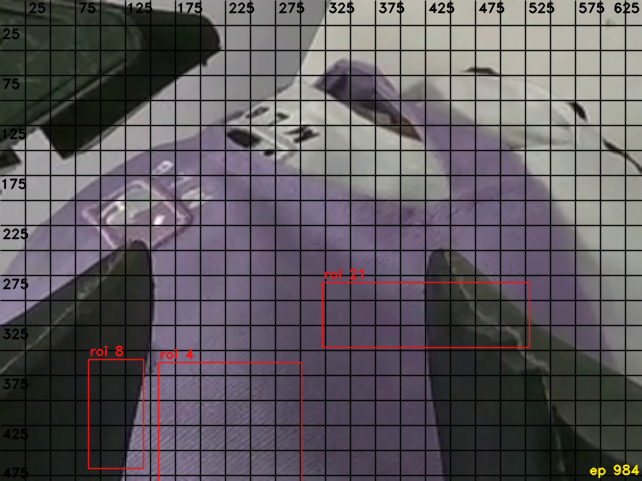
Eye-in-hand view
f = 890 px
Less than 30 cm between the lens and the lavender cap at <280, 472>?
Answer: yes
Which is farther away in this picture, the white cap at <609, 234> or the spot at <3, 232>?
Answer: the spot at <3, 232>
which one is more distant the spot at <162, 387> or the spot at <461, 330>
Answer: the spot at <162, 387>
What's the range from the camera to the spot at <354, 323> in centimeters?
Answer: 17.6 cm
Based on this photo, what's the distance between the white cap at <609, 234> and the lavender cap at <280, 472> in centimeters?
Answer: 8.2 cm
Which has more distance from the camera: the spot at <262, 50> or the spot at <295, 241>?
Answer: the spot at <262, 50>
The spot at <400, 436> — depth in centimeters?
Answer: 16.8 cm
